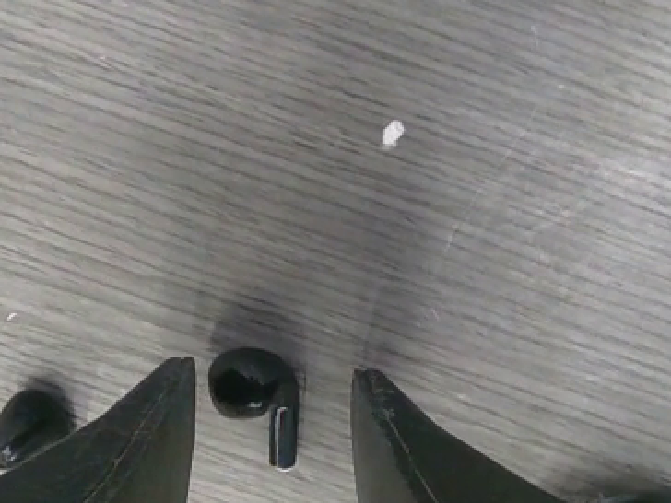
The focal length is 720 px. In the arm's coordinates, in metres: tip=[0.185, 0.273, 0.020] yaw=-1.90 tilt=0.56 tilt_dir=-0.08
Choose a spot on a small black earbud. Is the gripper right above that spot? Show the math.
Small black earbud: pixel (253, 380)
Where the gripper would land: (270, 388)
Gap right in the image ≈ -0.004 m
Gap up in the image ≈ 0.002 m
Image right, in the arm's axes = (cos(yaw), sin(yaw)) = (cos(-1.90), sin(-1.90)) = (-0.323, -0.946)
Image up, in the arm's axes = (-sin(yaw), cos(yaw)) = (0.946, -0.323)
Move = gap right · image right + gap up · image up = -0.004 · (-0.323, -0.946) + 0.002 · (0.946, -0.323) = (0.003, 0.003) m
Target = tip + move = (0.185, 0.273) + (0.003, 0.003) = (0.188, 0.276) m
Length of the move = √(0.003² + 0.003²) = 0.004 m
Lined up (within 0.02 m)? 0.004 < 0.02, so yes
